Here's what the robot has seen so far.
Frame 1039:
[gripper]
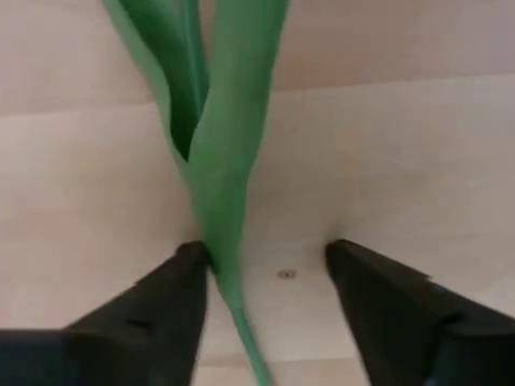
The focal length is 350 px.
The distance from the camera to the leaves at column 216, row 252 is 8.7 cm.
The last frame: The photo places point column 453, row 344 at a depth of 5.4 cm.
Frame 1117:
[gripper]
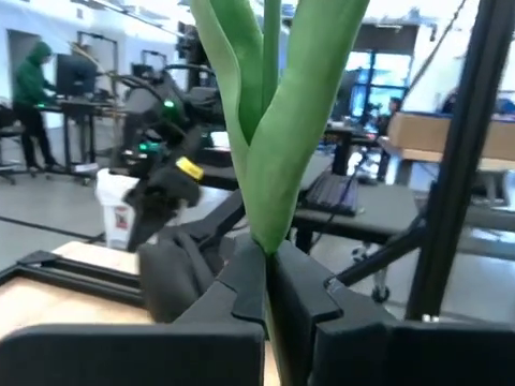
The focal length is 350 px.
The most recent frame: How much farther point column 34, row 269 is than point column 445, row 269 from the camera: 22.9 cm.
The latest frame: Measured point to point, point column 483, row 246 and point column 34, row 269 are 231.2 cm apart.
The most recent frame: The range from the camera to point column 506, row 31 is 40.1 cm.
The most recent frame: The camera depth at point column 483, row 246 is 213.0 cm.
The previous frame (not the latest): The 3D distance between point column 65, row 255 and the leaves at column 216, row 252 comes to 4.0 cm.
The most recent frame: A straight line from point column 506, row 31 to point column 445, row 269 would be 29.2 cm long.
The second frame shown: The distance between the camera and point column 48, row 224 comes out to 329.6 cm.
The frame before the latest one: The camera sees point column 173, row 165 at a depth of 7.6 cm.
